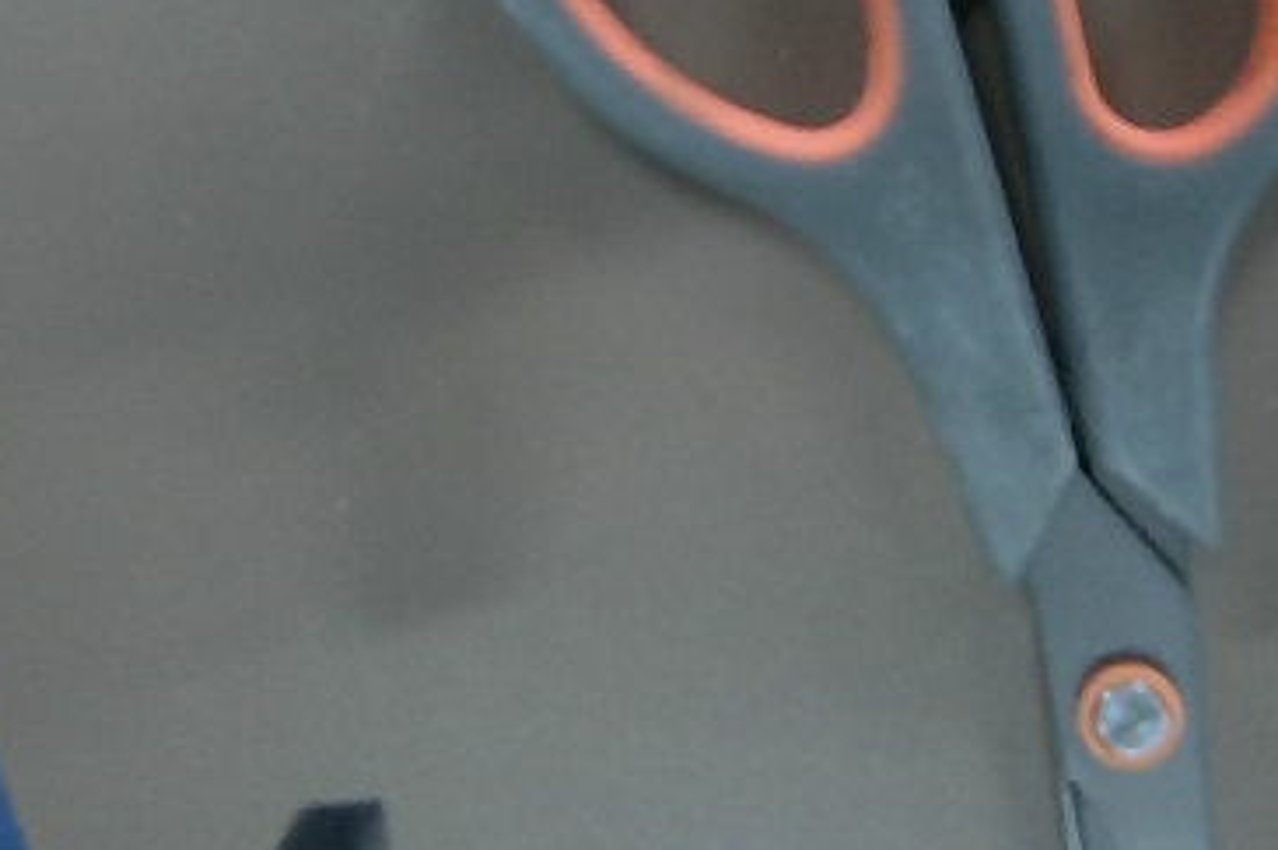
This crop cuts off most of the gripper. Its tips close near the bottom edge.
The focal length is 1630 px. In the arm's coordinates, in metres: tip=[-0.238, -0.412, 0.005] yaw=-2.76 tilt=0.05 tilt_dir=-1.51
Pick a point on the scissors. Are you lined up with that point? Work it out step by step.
Scissors: at (1027, 141)
Going straight down, the gripper lands at: (861, 764)
Offset right in the image ≈ 0.016 m
Offset up in the image ≈ 0.068 m
Image right, in the arm's axes = (cos(yaw), sin(yaw)) = (cos(-2.76), sin(-2.76)) = (-0.928, -0.372)
Image up, in the arm's axes = (-sin(yaw), cos(yaw)) = (0.372, -0.928)
Move = offset right · image right + offset up · image up = 0.016 · (-0.928, -0.372) + 0.068 · (0.372, -0.928) = (0.010, -0.069) m
Goal = tip + move = (-0.238, -0.412) + (0.010, -0.069) = (-0.228, -0.481) m
Distance to move = √(0.010² + (-0.069)²) = 0.070 m
Lined up (within 0.02 m)? 0.070 ≥ 0.02, so no
